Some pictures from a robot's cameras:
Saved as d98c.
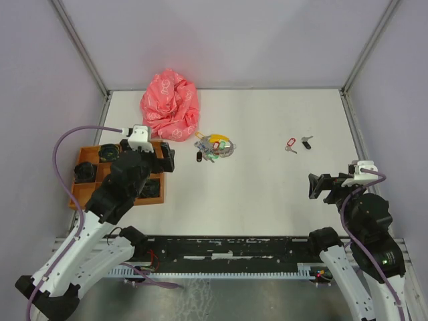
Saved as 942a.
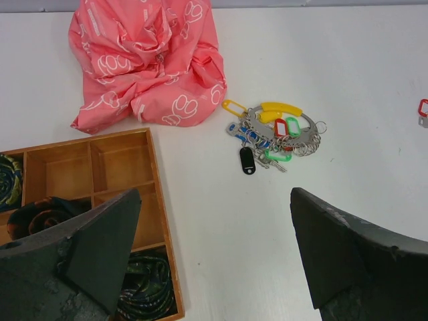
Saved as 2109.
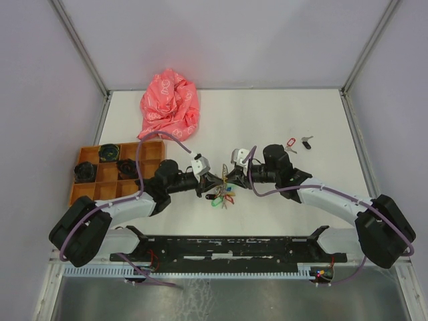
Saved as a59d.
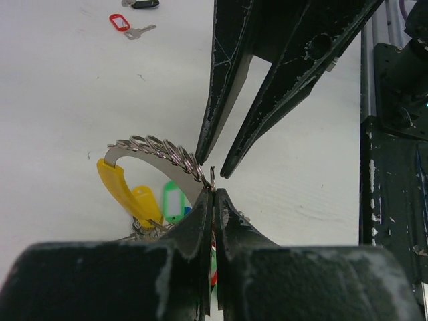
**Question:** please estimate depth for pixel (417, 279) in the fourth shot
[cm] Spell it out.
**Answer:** twenty-five centimetres

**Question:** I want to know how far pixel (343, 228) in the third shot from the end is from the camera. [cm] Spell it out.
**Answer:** nine centimetres

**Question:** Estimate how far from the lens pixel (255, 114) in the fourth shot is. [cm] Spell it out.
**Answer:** twelve centimetres

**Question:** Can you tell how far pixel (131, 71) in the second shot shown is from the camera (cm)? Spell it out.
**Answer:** forty-three centimetres

